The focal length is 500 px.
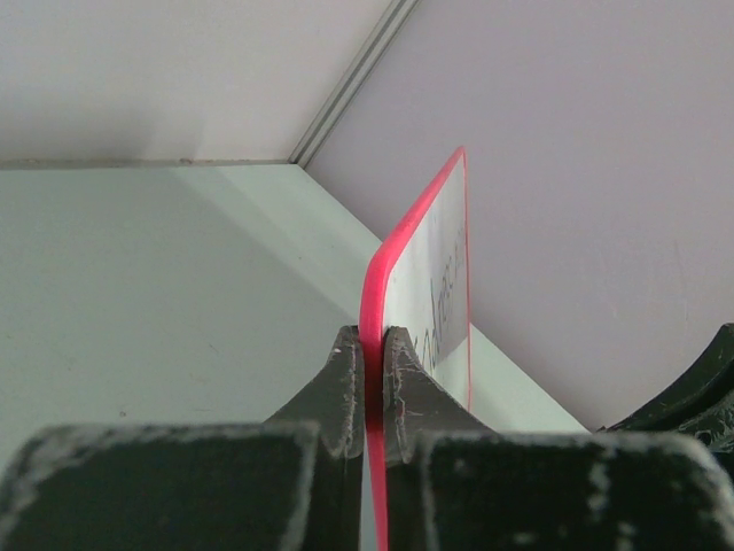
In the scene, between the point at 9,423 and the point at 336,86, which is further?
the point at 336,86

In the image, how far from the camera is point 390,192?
0.87 metres

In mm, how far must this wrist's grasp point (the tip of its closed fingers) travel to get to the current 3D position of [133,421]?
256

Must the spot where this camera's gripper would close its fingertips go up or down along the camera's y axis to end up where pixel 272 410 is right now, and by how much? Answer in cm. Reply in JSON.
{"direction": "down", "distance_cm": 9.3}

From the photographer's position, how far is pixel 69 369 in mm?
335

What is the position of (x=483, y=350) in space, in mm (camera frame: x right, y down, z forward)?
(185, 119, 777)

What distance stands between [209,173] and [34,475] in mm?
682

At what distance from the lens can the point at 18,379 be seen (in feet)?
1.02

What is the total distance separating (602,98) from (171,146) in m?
0.61

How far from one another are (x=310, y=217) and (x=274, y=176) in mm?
98

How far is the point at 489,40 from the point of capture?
0.76m

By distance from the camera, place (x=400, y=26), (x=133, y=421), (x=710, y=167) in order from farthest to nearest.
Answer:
(x=400, y=26)
(x=710, y=167)
(x=133, y=421)

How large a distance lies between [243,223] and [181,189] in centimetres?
8.1

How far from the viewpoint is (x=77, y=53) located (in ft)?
1.46

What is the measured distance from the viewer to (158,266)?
46.8 centimetres

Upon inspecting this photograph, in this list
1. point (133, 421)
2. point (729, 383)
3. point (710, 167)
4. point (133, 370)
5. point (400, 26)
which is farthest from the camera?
point (400, 26)

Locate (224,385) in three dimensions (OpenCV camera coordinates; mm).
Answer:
(-116, 89, 405)

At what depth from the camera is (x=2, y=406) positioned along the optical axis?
0.29 m

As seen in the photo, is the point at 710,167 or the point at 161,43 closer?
the point at 161,43

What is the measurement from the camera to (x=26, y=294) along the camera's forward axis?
36.1cm

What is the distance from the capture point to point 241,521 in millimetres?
31

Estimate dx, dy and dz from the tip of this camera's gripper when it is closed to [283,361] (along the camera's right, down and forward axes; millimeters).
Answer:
(-82, 61, 320)

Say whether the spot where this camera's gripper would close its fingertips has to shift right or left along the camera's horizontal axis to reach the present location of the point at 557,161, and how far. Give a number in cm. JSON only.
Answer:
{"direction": "right", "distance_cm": 29.3}

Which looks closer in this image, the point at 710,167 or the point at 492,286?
the point at 710,167

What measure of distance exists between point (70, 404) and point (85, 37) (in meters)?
0.32

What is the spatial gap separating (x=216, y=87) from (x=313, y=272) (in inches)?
10.14

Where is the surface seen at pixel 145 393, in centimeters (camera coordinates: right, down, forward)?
(-15.8, 8.4, 35.6)
